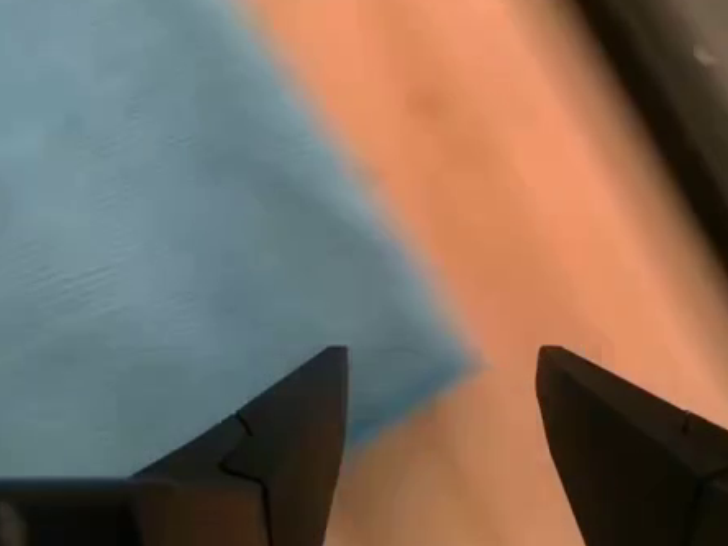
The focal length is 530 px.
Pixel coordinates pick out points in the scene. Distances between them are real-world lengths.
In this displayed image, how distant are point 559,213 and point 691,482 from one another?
0.333 ft

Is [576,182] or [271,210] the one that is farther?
[576,182]

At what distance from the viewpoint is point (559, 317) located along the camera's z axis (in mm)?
139

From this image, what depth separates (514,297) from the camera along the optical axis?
0.138 meters

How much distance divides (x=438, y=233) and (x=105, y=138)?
0.084 meters

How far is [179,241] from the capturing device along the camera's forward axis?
12.6cm

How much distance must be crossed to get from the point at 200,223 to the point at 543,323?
90 mm

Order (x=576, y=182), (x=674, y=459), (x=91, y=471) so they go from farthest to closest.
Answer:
(x=576, y=182)
(x=91, y=471)
(x=674, y=459)

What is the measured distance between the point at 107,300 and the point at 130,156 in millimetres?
35

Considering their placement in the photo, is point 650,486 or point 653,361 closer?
point 650,486

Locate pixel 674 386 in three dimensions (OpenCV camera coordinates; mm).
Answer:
(86, 31, 140)

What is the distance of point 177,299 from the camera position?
0.401 feet

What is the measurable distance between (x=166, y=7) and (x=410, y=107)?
6.9cm

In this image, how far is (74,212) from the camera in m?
0.124

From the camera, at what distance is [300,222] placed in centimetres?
13.3

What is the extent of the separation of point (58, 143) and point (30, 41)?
0.093 ft

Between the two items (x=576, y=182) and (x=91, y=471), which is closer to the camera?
(x=91, y=471)

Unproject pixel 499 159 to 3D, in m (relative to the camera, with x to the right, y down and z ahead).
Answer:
(0.039, -0.032, 0.150)

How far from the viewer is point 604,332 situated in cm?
14.1

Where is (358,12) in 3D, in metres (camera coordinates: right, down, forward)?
(-0.001, -0.076, 0.155)

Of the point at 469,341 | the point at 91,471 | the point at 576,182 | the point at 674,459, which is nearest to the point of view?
the point at 674,459

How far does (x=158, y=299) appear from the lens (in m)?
0.121

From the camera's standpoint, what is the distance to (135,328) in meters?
0.119
